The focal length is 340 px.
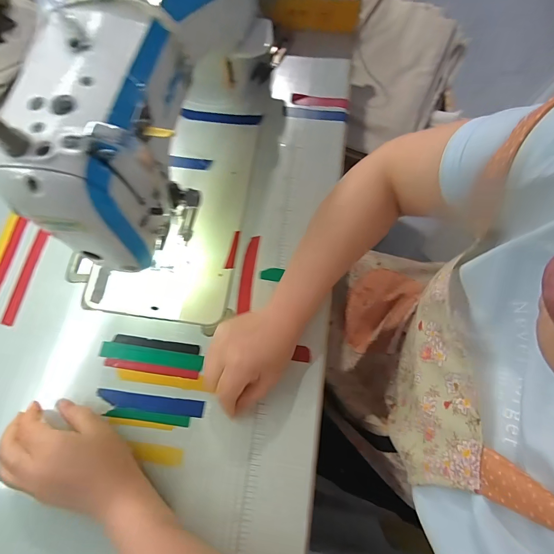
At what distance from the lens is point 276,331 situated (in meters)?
0.340

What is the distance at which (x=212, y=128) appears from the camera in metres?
0.485

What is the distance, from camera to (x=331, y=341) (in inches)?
21.63

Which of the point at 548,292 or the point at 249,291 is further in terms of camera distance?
the point at 249,291

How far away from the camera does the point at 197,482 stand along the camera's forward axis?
344 millimetres

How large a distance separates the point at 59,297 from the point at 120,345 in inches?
4.10

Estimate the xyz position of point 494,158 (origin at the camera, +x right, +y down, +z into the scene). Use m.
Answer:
(0.166, -0.091, 0.257)

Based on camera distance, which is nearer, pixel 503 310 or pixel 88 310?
pixel 503 310

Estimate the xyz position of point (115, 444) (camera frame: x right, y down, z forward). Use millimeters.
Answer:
(-159, 165, 330)

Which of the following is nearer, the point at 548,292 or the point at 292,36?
the point at 548,292

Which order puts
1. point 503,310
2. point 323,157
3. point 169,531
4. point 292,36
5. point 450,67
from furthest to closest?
point 450,67 > point 292,36 > point 323,157 > point 169,531 > point 503,310

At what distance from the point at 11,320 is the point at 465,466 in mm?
497

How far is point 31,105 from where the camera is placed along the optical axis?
0.226 meters

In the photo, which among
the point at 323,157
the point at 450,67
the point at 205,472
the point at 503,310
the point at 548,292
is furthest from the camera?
the point at 450,67

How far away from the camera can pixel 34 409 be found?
0.345 metres

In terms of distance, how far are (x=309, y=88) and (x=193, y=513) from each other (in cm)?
56.7

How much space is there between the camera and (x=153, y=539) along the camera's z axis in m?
0.283

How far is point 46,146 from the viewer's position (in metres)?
0.215

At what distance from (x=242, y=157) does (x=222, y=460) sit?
0.380m

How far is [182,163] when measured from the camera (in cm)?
47.3

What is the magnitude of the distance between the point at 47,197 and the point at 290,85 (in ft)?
1.336

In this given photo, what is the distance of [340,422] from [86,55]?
1.651 feet

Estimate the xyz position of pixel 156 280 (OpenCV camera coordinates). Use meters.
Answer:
(-0.150, 0.004, 0.417)
